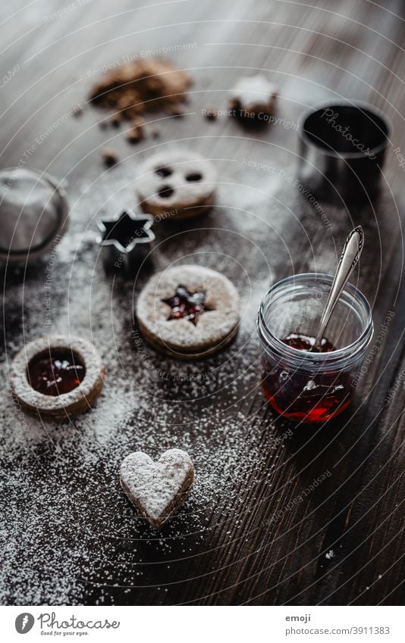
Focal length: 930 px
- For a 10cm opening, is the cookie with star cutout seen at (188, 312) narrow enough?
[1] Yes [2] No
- [1] Yes
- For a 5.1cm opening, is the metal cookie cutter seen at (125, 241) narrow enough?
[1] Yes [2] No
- [1] Yes
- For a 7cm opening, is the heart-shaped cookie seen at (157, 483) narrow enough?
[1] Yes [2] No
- [1] Yes
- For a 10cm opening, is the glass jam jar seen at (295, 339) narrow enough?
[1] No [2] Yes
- [2] Yes
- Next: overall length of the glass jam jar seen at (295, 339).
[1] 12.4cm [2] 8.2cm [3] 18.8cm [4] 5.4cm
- [2] 8.2cm
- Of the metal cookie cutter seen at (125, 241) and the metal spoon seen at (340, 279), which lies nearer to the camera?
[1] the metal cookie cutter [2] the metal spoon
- [2] the metal spoon
